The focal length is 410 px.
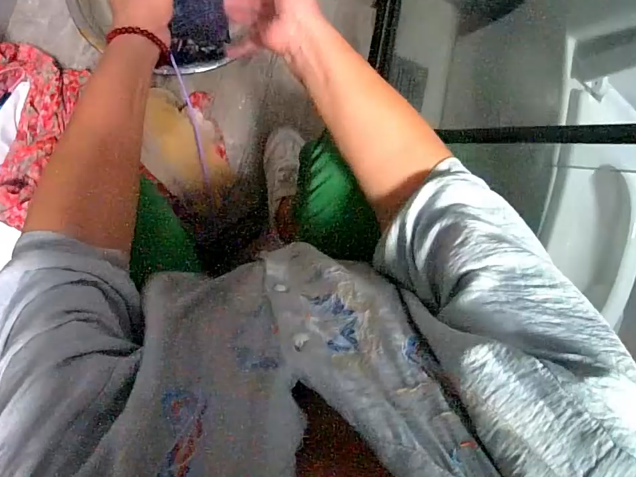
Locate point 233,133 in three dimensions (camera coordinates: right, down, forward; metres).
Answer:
(-0.154, -0.192, 0.725)

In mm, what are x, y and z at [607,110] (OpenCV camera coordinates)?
(460, -164, 496)

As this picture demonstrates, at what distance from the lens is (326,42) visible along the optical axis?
1.084 ft

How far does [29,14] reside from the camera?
1.806 feet

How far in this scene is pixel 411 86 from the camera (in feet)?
2.759

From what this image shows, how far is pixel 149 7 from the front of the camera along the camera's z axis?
273mm

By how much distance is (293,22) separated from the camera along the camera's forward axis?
0.334 metres

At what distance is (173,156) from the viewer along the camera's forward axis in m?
0.643

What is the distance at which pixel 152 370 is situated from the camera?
0.663 ft

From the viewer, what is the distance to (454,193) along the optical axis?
29.7 cm

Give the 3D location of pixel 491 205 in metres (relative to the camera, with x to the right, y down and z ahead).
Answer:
(0.133, -0.020, 0.293)

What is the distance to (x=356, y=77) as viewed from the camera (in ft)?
1.093
